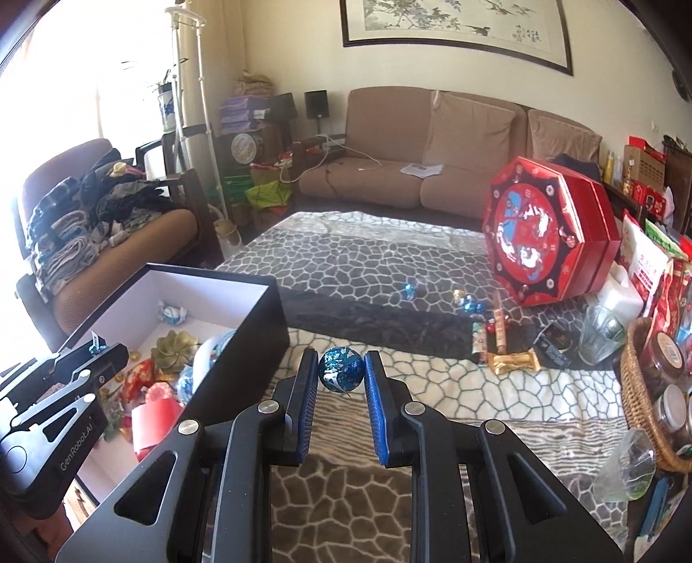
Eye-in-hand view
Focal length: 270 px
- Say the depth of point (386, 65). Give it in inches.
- About 53.3 in.
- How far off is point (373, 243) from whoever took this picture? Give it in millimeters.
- About 627 mm.
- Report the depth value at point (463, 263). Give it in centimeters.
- About 54.2 cm.
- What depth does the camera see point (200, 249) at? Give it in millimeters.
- About 1026 mm.
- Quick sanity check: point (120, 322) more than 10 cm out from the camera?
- Yes.
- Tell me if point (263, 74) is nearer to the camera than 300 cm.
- Yes.
